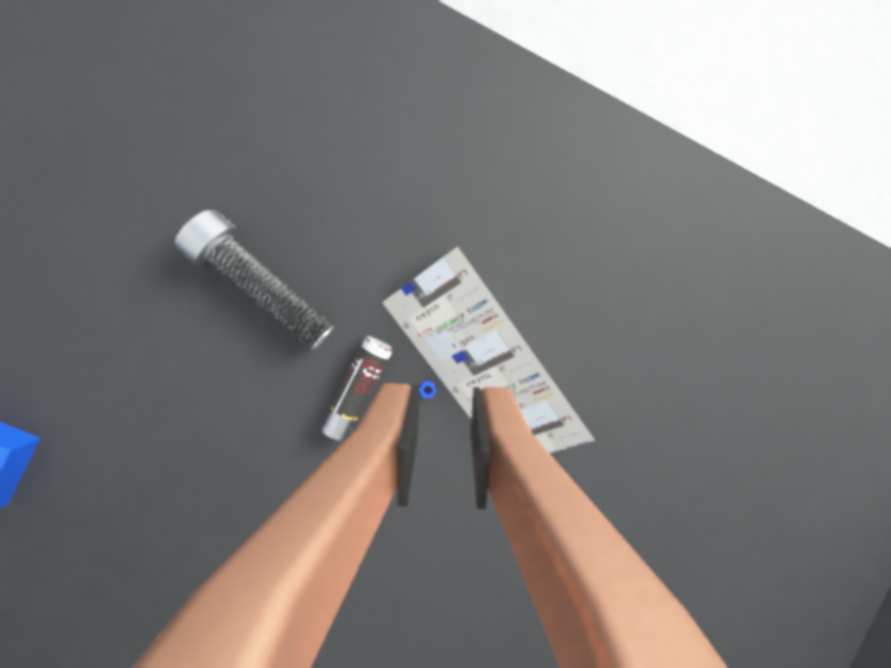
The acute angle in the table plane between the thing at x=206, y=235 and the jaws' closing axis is 41°.
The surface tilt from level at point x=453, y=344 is 37°.
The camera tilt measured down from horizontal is 81°.
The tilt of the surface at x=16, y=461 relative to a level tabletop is 90°.
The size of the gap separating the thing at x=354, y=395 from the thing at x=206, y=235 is 2 cm.
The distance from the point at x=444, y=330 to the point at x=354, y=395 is 7 cm.
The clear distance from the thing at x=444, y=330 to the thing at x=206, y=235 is 3 cm.
